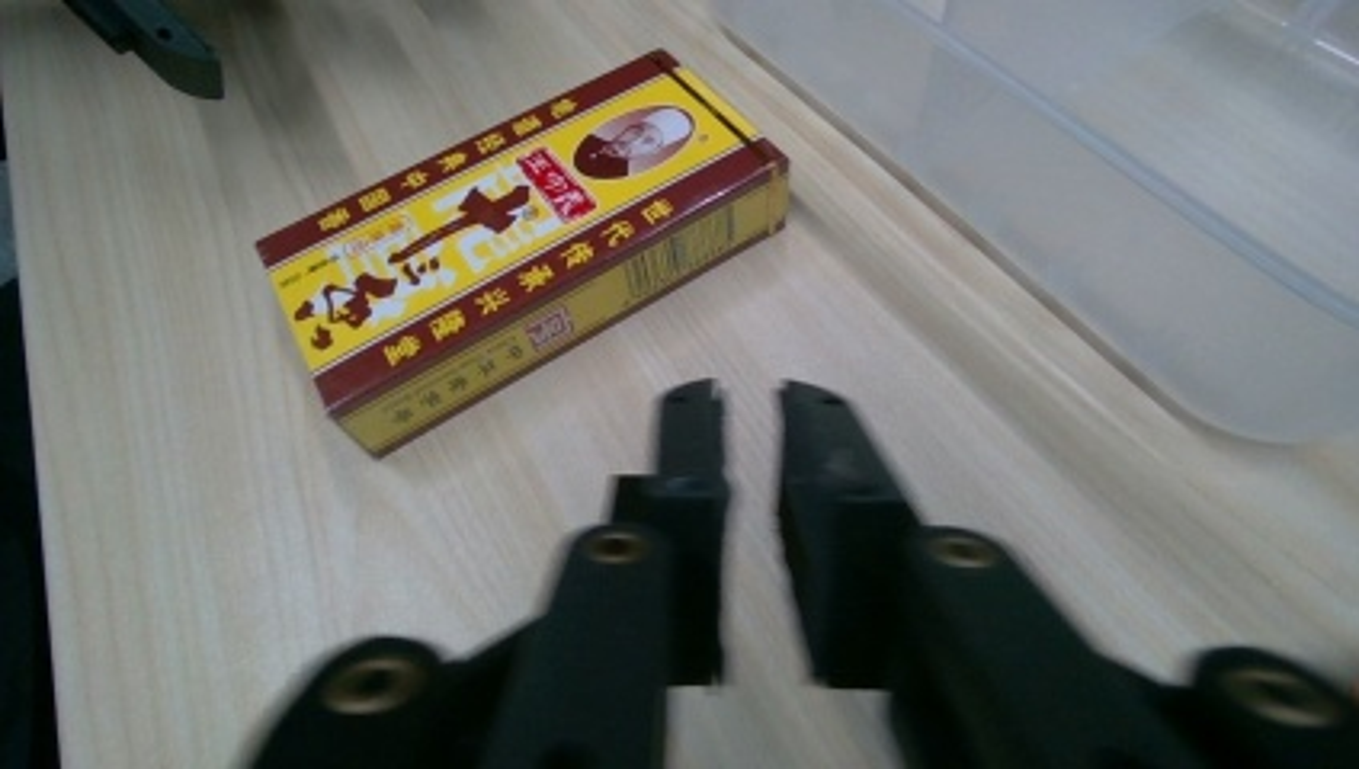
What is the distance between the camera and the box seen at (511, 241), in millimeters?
163 millimeters
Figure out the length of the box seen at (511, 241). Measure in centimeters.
11.8 centimeters
